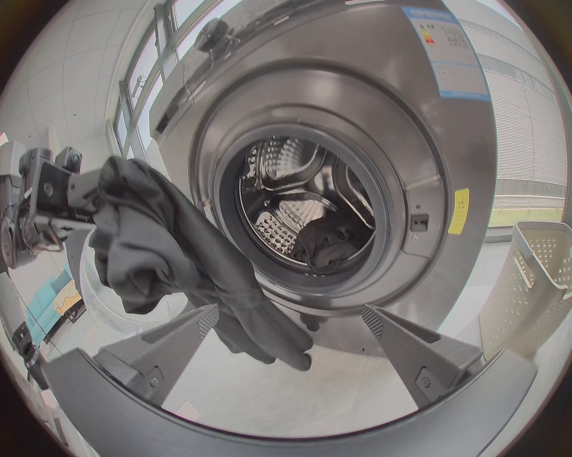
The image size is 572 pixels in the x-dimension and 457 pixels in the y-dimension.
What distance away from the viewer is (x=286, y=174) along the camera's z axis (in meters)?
0.516

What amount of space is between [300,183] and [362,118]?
1.219 feet

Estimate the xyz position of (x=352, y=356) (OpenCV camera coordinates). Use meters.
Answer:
(0.190, 0.368, 0.345)

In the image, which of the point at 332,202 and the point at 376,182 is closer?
the point at 376,182

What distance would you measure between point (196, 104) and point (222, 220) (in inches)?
8.97

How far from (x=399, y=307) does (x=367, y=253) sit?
117 millimetres

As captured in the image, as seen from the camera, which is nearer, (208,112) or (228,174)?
(208,112)

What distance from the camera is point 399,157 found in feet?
0.432

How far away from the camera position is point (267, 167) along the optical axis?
1.757 ft

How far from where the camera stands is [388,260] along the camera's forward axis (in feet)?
0.638

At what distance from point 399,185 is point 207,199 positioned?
0.347 m

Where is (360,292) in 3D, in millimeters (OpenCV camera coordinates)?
(136, 117, 256)

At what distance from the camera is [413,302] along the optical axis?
0.200 metres

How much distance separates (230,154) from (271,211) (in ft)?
1.303

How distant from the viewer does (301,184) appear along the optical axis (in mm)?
497

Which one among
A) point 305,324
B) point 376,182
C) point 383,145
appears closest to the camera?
point 383,145

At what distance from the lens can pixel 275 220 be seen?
609 millimetres

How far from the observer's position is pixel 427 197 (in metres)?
0.134

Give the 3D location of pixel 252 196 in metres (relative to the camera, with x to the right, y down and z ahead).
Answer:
(-0.122, -0.114, 0.538)

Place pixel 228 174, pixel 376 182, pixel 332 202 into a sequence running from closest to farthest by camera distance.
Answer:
pixel 376 182, pixel 228 174, pixel 332 202

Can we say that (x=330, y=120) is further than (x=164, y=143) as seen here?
No

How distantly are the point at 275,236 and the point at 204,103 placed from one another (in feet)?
1.519

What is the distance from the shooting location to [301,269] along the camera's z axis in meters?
0.369
